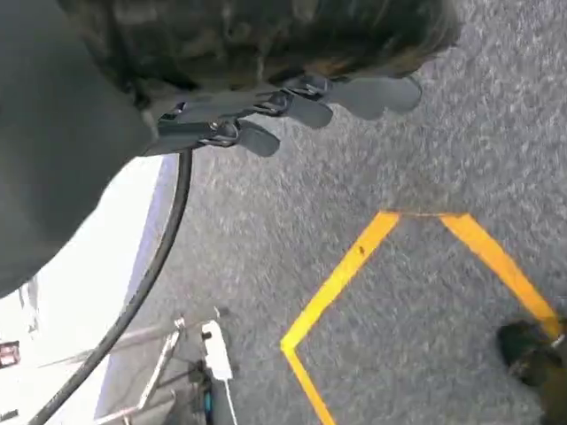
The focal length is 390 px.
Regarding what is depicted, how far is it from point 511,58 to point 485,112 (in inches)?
3.26

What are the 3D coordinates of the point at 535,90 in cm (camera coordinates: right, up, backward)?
(36.0, 17.4, -52.4)

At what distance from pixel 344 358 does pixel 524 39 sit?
0.760 metres

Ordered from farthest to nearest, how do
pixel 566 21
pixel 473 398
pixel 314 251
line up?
1. pixel 314 251
2. pixel 473 398
3. pixel 566 21

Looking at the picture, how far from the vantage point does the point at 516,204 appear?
0.573 meters

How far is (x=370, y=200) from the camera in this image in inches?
31.87

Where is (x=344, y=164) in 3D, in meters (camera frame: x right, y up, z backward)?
(0.137, 0.108, -0.859)

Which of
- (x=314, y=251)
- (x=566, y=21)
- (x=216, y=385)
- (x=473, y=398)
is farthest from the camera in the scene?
(x=216, y=385)

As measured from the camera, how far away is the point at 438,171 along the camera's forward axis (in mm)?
673

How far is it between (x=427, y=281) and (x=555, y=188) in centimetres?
28.4

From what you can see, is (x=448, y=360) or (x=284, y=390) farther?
(x=284, y=390)

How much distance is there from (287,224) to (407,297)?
0.396 meters

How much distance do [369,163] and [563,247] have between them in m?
0.383

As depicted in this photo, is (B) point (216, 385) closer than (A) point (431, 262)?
No

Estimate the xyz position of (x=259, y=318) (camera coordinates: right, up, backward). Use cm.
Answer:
(-7.7, -34.3, -125.3)

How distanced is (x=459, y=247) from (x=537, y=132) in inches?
8.98

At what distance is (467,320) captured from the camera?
0.670 metres

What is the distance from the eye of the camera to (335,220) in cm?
90.1

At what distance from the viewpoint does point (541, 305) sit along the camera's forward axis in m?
0.567

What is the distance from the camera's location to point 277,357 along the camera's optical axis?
1.191 metres

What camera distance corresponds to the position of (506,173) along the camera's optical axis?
0.577m

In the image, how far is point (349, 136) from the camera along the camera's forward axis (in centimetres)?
83.4

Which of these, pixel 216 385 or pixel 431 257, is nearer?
pixel 431 257
